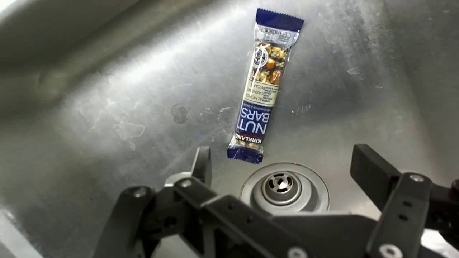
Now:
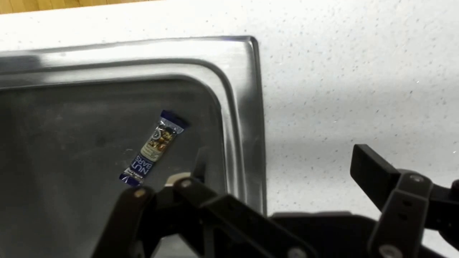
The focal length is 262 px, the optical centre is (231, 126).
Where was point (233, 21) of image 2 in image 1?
out of view
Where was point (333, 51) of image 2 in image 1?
out of view
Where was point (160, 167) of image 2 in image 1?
[280, 115]
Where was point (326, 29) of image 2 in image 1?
out of view
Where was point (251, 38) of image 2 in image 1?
out of view
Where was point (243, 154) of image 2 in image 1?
out of view
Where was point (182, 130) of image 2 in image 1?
[296, 36]
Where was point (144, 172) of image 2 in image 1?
[261, 130]
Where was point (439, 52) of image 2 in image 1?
out of view
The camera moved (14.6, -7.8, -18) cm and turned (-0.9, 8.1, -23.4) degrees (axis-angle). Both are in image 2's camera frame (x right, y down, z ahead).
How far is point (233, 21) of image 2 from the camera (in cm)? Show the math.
Same point in image 1: out of view, so can't triangulate
Depth ≈ 28.0 cm
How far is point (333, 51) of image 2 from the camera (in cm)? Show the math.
Same point in image 1: out of view, so can't triangulate
Depth ≈ 28.5 cm
